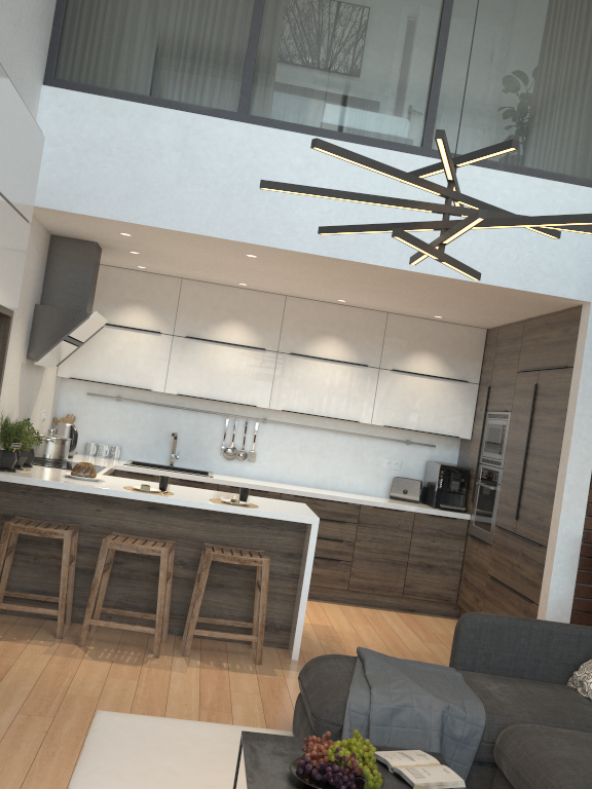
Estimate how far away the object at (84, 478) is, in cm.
563.5
